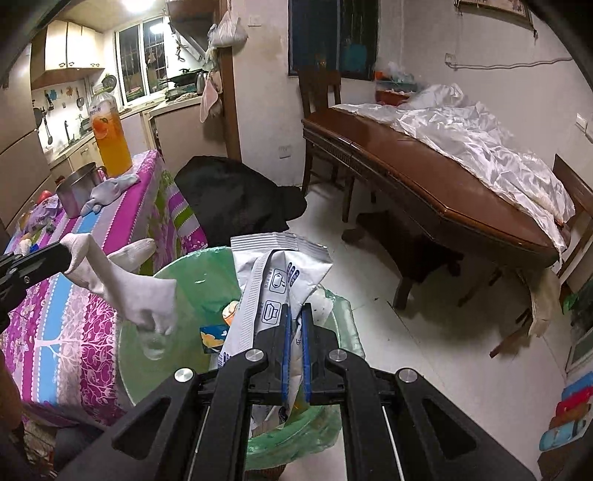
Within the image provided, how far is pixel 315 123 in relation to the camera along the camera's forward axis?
663mm

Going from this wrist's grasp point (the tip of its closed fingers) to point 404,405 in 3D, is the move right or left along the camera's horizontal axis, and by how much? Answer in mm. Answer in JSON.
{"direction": "right", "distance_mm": 32}

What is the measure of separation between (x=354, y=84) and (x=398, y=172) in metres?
1.50

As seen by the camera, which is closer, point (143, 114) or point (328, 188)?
point (328, 188)

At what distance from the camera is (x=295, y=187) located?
169.8cm

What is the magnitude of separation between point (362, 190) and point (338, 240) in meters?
0.63

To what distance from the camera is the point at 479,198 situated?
1.203ft

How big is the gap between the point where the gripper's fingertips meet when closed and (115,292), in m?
0.14

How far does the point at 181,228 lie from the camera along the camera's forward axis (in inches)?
30.79

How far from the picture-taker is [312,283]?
112 mm

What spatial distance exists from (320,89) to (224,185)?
91.8 cm

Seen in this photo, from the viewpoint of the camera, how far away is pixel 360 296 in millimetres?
1068

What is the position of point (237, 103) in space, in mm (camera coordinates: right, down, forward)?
(-366, -933, 1166)

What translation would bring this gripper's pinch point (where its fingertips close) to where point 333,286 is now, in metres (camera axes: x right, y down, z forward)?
(0.183, 0.134, 0.992)

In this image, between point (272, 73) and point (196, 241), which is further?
point (272, 73)

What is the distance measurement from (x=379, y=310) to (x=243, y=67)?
1.56m

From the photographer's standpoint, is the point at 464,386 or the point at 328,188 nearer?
the point at 464,386

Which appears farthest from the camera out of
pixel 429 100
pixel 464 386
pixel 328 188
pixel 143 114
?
pixel 143 114

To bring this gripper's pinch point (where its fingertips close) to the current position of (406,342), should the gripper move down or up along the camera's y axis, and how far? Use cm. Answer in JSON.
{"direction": "down", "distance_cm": 36.4}

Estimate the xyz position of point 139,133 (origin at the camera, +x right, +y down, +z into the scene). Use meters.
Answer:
(-2.057, -1.573, 2.149)

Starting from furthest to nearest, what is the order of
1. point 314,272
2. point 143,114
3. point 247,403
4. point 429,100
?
point 143,114 > point 429,100 > point 314,272 > point 247,403

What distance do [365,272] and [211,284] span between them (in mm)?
991

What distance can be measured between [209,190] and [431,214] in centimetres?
126.5

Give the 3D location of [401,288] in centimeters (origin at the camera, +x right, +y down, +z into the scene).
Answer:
(48.2, 16.2, 96.1)

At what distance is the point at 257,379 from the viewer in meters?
0.07

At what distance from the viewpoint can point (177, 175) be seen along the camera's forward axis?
138.7cm

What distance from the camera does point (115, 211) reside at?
367mm
